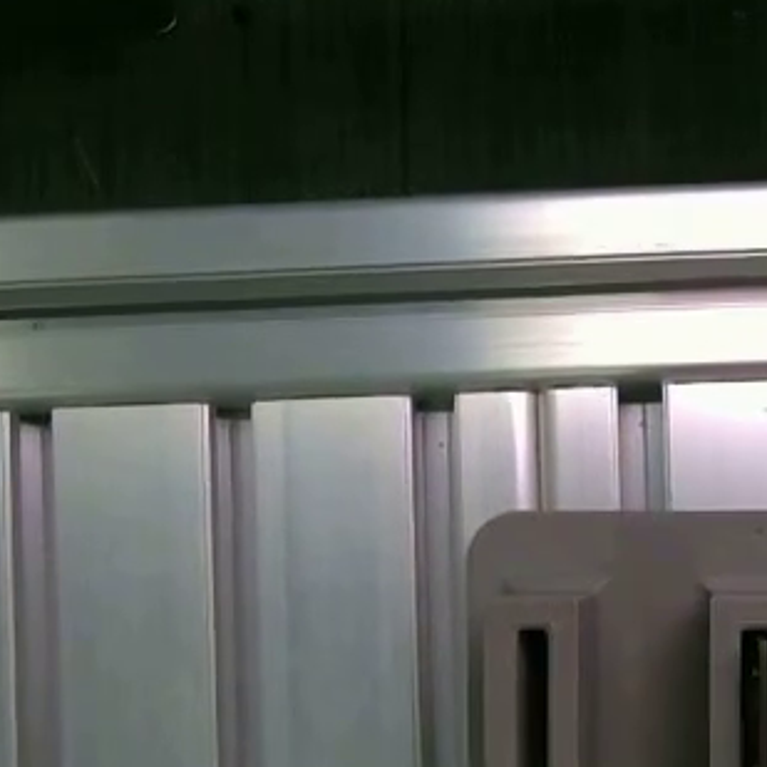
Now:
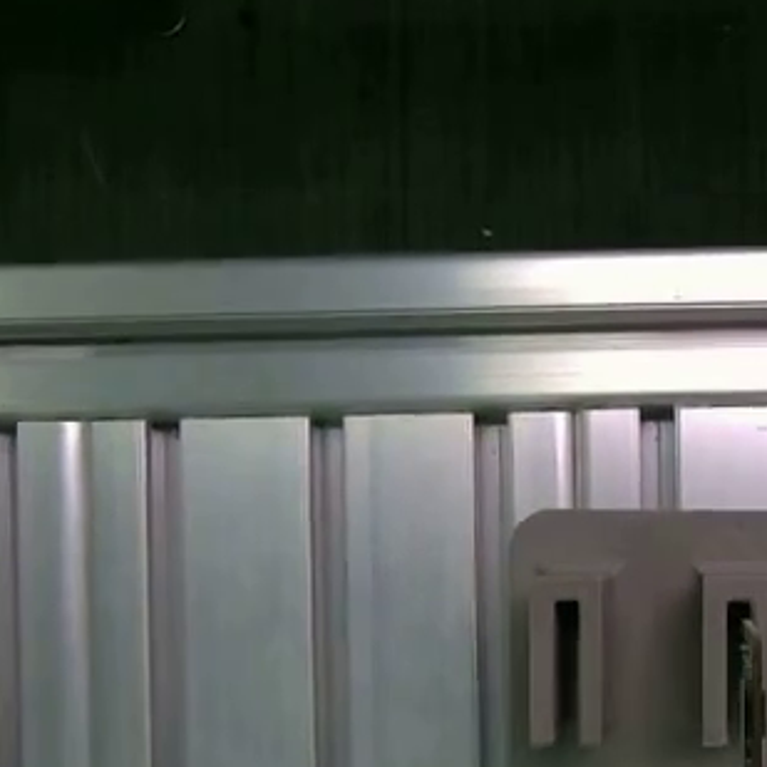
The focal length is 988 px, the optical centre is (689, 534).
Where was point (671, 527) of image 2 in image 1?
[670, 534]
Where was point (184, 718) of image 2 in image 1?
out of view
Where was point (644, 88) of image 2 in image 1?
[652, 77]
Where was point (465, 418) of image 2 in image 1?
[401, 401]
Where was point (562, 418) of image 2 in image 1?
[521, 399]
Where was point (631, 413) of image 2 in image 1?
[608, 392]
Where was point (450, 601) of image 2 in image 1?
[387, 632]
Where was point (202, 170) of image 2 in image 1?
[196, 172]
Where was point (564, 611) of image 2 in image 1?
[530, 642]
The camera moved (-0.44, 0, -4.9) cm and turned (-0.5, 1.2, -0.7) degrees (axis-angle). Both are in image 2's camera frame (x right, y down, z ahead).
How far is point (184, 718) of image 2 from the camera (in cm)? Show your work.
Match in image 1: out of view, so can't triangulate
Depth ≈ 23.2 cm
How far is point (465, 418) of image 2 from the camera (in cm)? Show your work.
Match in image 1: (401, 401)
Lens distortion: small
With the camera's turn undone = (401, 401) rotated by (0.5, -1.2, 0.7) degrees = (380, 388)
Disparity in x = 380 - 465 = -85 px
Pixels from centre = 380 - 689 = -309 px
Depth = (focal length · move right - pixels from centre · move ahead) / disparity = (988 · (-0.44) - (-309) · (-4.9)) / (-85) = (-434.72 - 1514.1) / (-85) = -1948.82 / (-85) = 22.9 cm
